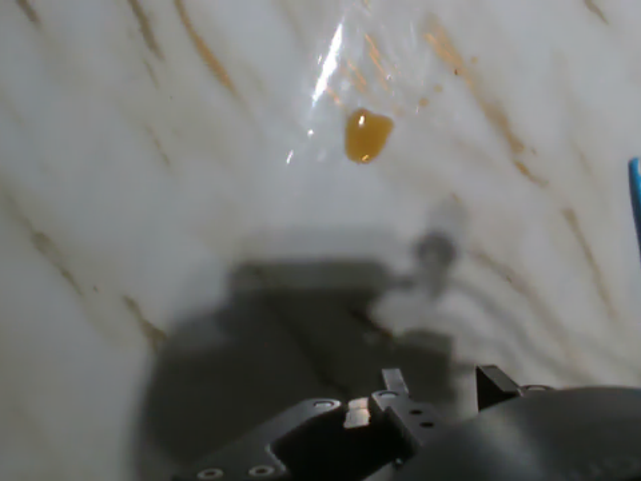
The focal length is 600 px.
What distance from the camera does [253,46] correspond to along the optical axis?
38.2 centimetres

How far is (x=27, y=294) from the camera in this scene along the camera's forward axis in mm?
400

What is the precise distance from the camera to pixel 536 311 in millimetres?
407

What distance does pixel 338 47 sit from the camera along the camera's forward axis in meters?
0.383

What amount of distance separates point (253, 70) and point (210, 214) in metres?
0.096

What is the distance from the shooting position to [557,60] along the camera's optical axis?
38.6 centimetres

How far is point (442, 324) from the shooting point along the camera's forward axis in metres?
0.407

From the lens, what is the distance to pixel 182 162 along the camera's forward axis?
1.281 ft

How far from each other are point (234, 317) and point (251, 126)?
12.6cm

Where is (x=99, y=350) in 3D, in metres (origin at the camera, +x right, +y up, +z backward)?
(-0.146, -0.073, -0.405)

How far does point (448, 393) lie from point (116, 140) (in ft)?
0.904

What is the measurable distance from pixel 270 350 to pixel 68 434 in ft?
0.480

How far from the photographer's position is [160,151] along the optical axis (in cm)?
38.9

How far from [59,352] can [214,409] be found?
0.108m

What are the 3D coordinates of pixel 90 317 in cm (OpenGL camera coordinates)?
(-15.1, -5.0, -40.2)

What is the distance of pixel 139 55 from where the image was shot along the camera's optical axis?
0.381m

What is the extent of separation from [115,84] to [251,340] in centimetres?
18.5

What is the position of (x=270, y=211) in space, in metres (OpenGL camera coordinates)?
(-0.033, 0.019, -0.395)
